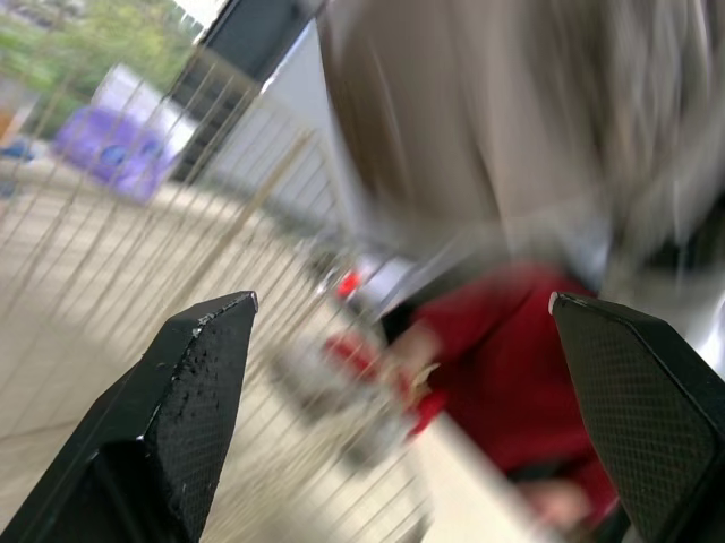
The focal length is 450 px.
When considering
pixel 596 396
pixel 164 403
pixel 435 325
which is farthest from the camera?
pixel 435 325

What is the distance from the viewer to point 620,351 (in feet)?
0.253

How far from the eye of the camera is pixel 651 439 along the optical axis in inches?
2.69

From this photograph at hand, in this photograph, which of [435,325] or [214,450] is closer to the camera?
[214,450]

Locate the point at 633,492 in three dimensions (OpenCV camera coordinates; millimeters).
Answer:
(44, 36, 73)

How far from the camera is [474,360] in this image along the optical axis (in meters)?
0.889

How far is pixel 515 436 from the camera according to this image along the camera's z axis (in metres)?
0.833

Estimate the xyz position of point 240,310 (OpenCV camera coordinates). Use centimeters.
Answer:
(-2.6, 0.8, 9.2)

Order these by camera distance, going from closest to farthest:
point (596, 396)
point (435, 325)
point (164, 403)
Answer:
point (164, 403) → point (596, 396) → point (435, 325)

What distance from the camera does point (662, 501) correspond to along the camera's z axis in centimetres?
6.6

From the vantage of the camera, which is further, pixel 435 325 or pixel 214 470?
pixel 435 325

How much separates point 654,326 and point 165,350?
80 millimetres

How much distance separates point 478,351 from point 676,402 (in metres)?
0.856

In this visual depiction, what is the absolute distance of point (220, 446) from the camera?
0.079m

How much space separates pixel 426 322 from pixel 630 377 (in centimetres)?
82.8

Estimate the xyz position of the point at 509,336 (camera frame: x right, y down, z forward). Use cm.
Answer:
(27.5, 12.6, 85.8)

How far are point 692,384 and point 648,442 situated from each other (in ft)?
0.041

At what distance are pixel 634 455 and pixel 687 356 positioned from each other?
1.8cm

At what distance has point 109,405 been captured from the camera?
0.202ft

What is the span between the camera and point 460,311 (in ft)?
2.894

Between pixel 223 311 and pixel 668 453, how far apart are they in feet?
0.247

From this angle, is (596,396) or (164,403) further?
(596,396)

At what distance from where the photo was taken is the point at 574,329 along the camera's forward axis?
9.5cm
